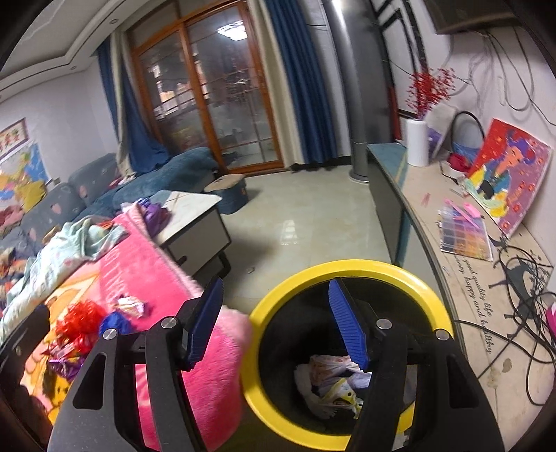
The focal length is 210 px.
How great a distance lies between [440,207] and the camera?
1.593 ft

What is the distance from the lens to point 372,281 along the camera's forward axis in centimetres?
30.0

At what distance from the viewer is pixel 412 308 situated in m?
0.25

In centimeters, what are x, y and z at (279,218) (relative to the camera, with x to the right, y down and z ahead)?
(2.3, -6.6, 148.3)

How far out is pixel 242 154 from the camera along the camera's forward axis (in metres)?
2.46

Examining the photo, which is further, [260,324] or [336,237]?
[336,237]

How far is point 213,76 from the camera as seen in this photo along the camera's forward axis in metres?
1.92

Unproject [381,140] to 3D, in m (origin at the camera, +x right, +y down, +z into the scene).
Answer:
(0.846, -0.711, 1.471)

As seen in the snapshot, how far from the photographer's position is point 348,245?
43.46 inches

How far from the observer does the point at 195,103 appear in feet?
6.91

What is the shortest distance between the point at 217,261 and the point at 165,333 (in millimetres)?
1069

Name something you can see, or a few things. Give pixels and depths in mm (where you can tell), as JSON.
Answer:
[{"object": "small side table", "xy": [195, 222], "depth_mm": 863}, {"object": "yellow-rimmed black bin", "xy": [351, 271], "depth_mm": 312}, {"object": "pink blanket", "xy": [152, 264], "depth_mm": 354}, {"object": "long low cabinet", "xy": [462, 278]}, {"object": "painting", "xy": [507, 181]}]

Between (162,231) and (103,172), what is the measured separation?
8.223ft

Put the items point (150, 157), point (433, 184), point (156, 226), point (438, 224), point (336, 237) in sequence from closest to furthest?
1. point (438, 224)
2. point (433, 184)
3. point (156, 226)
4. point (336, 237)
5. point (150, 157)

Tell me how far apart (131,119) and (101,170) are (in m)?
0.87

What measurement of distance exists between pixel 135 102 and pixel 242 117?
4.849ft

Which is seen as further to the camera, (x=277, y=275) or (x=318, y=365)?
(x=277, y=275)

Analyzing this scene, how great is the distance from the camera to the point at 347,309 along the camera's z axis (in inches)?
3.43
